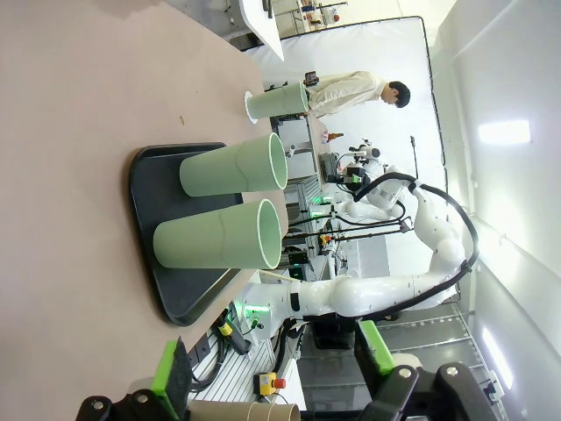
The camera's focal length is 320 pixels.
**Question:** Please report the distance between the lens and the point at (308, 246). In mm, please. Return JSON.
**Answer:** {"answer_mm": 2506}

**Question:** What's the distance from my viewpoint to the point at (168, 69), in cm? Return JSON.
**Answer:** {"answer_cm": 47.0}

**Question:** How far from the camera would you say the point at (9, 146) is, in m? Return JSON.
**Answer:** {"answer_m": 0.203}

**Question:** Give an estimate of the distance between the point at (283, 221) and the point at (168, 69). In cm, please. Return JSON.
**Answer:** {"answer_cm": 68.2}

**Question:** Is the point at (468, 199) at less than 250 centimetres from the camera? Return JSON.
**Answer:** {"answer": false}

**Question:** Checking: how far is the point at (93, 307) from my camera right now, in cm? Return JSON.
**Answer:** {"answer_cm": 28.8}

